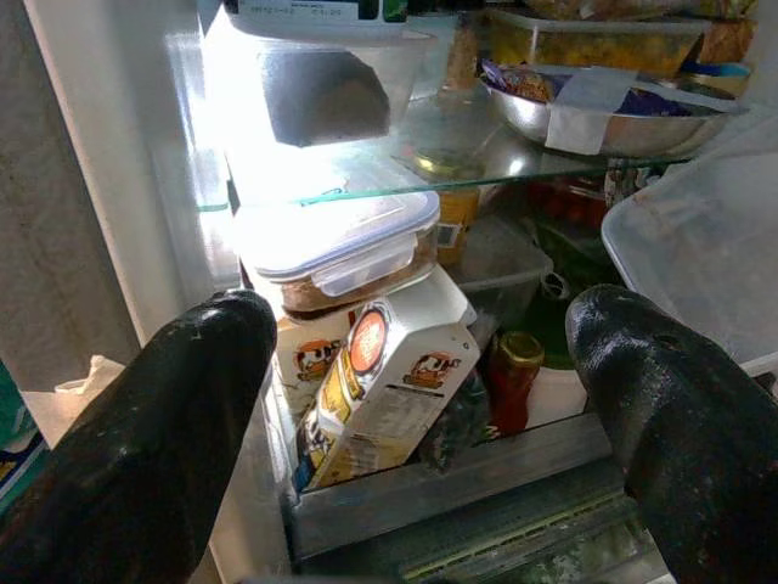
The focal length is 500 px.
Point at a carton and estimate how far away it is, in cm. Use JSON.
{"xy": [409, 353], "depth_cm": 33.6}
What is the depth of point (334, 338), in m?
0.41
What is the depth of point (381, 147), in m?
0.29
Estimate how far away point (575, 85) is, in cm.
30.4
